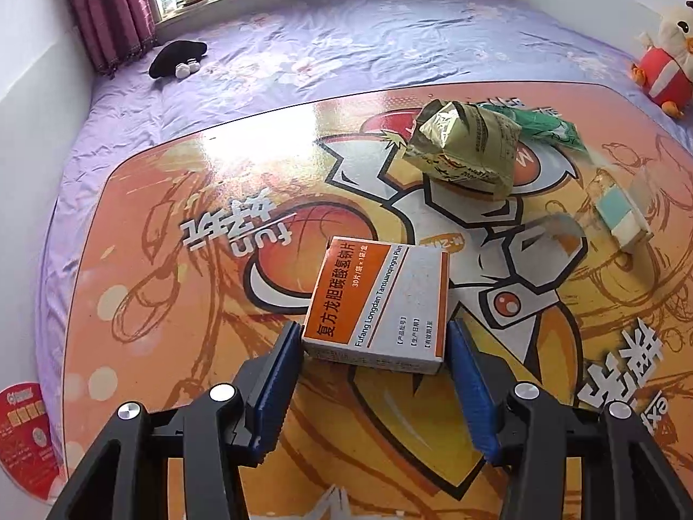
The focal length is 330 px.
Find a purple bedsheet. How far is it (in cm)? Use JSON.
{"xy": [357, 41], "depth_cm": 95.6}
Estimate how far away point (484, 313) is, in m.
0.134
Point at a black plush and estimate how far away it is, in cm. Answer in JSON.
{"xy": [180, 51], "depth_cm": 84.7}
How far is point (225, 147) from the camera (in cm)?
21.2
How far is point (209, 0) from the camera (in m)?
1.071
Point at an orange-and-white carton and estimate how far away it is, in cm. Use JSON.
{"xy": [378, 302], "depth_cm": 11.7}
